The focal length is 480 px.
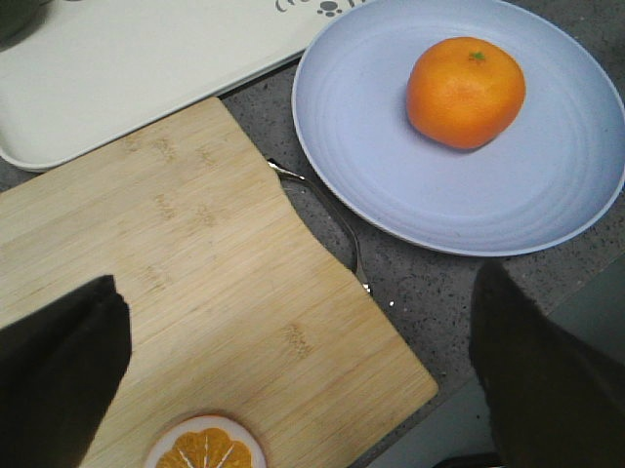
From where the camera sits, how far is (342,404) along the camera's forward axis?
0.806 ft

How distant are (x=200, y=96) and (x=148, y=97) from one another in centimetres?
4.3

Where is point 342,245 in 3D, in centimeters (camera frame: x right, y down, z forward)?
(1.8, 2.1, 30.3)

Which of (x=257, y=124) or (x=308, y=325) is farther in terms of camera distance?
(x=257, y=124)

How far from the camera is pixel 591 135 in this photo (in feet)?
1.084

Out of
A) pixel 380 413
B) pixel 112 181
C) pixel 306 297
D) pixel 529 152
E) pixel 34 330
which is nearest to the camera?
pixel 34 330

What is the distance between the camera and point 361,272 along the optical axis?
0.290 meters

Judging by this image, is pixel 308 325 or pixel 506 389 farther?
pixel 308 325

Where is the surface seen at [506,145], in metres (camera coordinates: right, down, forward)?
(0.136, -0.047, 0.341)

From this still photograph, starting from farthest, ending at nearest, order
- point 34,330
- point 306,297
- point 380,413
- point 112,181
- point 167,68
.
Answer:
point 167,68 → point 112,181 → point 306,297 → point 380,413 → point 34,330

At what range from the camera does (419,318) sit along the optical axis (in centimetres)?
28.3

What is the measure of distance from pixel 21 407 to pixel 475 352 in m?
0.081

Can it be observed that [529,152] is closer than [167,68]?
Yes

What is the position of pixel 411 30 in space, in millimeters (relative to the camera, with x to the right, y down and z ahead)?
(78, -144, 381)

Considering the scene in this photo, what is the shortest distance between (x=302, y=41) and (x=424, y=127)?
0.133 m

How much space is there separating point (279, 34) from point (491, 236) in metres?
0.226

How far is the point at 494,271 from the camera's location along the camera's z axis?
98mm

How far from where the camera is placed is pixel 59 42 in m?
0.373

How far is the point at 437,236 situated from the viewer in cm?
29.6

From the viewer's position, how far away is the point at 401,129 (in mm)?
345

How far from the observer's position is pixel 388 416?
24.4cm

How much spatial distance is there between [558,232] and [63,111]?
0.336 metres

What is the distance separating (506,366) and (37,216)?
282 mm
